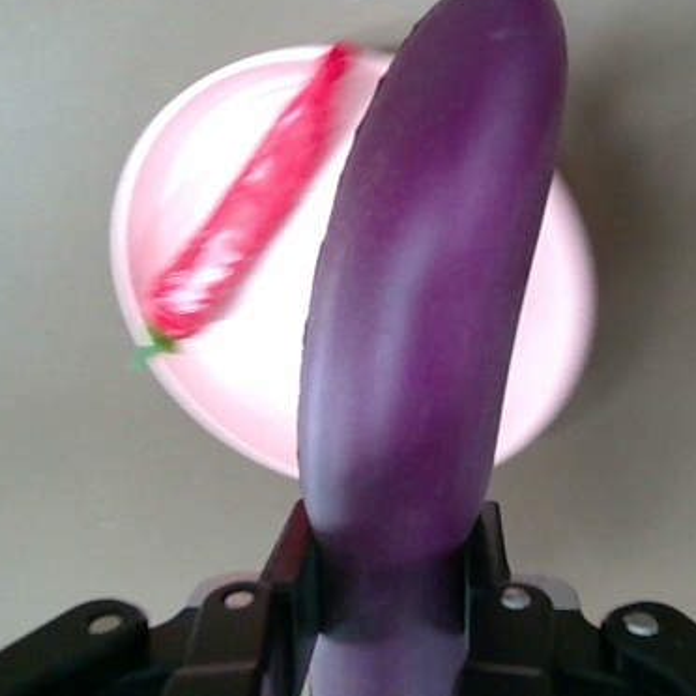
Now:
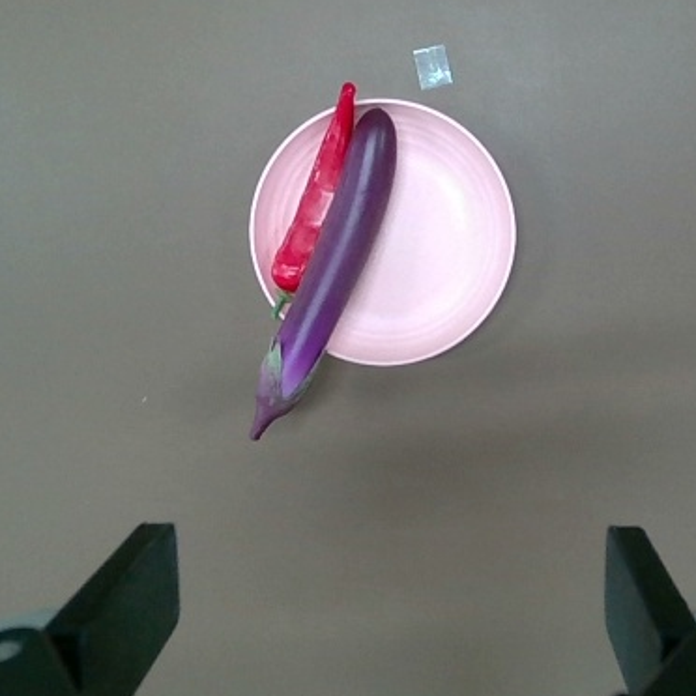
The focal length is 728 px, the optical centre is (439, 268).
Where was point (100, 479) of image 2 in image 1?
hidden
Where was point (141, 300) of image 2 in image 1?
[43, 408]
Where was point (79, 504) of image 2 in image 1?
hidden
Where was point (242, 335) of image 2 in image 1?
[189, 440]
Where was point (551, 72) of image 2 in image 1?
out of view
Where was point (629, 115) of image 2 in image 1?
out of view
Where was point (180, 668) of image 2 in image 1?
out of view
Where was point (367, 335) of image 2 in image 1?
hidden
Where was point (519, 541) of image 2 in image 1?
hidden
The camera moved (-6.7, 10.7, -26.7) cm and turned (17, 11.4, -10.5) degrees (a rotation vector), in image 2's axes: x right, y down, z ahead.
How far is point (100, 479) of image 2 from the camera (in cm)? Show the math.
In image 1: hidden, so can't triangulate
Depth by eye ≈ 58.8 cm
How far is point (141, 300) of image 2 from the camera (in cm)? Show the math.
In image 1: (43, 408)
Lens distortion: small
Without the rotation = (43, 408) rotated by (-17, -11.4, 10.5) degrees = (-276, 581)
Disparity in x = -276 - 141 = -417 px
Pixels from centre = -276 - 439 = -715 px
Depth = (focal length · move right - pixels from centre · move ahead) / disparity = (728 · (-6.7) - (-715) · (-26.7)) / (-417) = (-4877.6 - 19090.5) / (-417) = -23968.1 / (-417) = 57.5 cm
